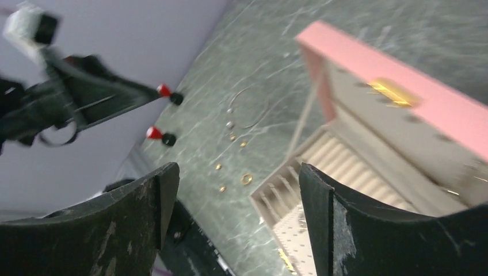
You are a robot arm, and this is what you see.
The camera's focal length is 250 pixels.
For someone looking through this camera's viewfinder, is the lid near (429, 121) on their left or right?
Right
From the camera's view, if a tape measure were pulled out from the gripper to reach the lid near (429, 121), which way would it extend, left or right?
Right
